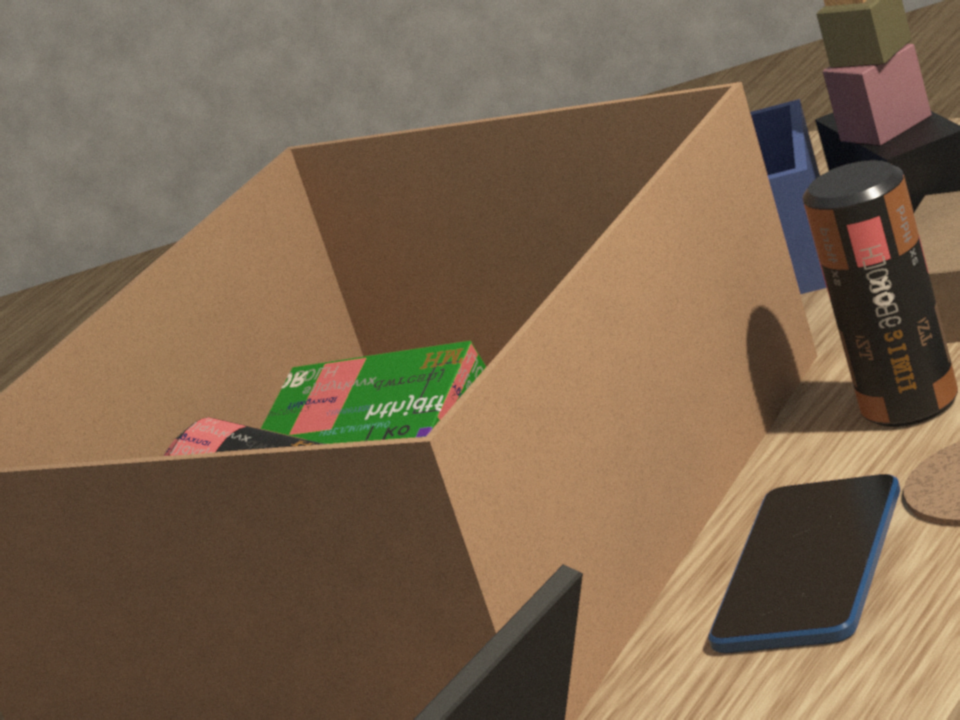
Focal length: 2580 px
(1) Give the 3D distance separating the phone at column 806, row 565 and the can at column 881, row 293.
Solution: 0.5 ft
(2) If I'm looking through this camera, how far away is the can at column 881, row 293?
Solution: 4.4 ft
(3) Quick one: the spot at pixel column 11, row 259 or the cube at column 863, row 32, which is farther out from the camera?
Solution: The spot at pixel column 11, row 259
(4) What's the additional depth of the spot at pixel column 582, row 99 compared with the phone at column 806, row 565?
Solution: 10.0 ft
(5) From where this photo was taken, how far away is the spot at pixel column 919, row 572?
Solution: 4.0 ft
